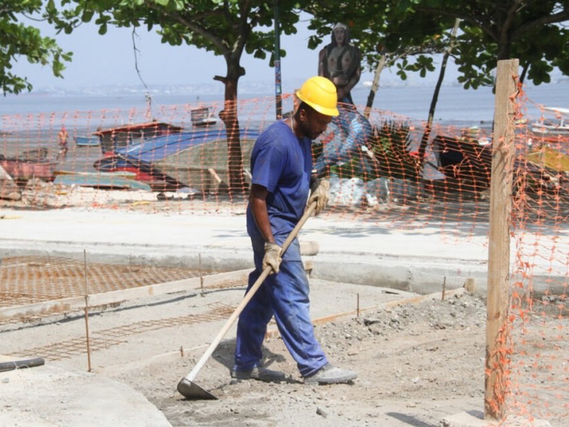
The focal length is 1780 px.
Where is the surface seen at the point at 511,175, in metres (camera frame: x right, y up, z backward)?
(1.07, 0.18, -8.38)

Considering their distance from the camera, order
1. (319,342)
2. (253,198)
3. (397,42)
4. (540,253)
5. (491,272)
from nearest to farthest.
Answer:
(491,272)
(253,198)
(319,342)
(540,253)
(397,42)

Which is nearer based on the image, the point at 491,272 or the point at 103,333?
the point at 491,272

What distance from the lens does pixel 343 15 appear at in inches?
1160

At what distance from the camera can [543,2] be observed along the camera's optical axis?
956 inches

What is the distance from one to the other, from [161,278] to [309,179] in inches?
247

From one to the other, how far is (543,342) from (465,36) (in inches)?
816

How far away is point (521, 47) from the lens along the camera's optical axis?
86.5 ft

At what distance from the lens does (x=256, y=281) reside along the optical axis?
1071 cm

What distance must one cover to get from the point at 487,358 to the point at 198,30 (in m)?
21.2

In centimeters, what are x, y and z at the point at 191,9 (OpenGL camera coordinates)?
(-152, 334, -2908)

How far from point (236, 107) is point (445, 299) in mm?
14831

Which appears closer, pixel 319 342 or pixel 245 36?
pixel 319 342

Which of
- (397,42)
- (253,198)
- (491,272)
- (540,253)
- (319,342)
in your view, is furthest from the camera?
(397,42)

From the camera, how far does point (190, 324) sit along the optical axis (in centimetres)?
1426

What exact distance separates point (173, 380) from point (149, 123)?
86.4 feet

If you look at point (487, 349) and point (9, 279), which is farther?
point (9, 279)

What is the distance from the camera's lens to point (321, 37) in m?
31.7

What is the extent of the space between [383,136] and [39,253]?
358 inches

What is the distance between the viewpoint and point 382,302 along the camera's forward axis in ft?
50.5

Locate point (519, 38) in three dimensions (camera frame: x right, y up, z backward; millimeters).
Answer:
(3430, 2558, -26042)

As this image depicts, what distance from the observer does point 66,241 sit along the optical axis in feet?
66.9

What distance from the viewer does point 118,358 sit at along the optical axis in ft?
40.5
